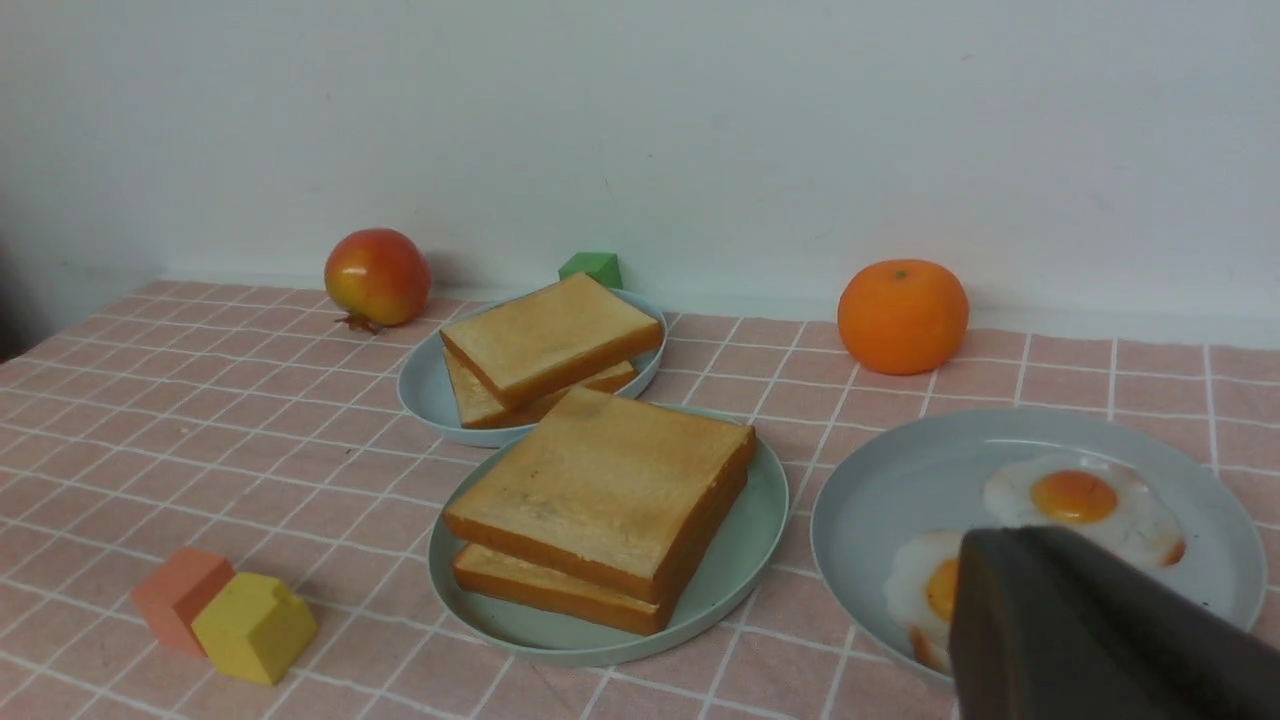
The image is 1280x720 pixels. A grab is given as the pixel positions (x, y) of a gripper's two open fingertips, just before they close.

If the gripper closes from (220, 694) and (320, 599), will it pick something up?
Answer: Yes

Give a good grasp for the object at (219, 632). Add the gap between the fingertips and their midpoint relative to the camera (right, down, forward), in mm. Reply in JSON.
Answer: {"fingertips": [[204, 695], [318, 593]], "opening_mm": 68, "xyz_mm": [-191, 129, 441]}

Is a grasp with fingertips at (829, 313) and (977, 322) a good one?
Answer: Yes

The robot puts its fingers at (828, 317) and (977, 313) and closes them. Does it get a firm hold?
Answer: Yes

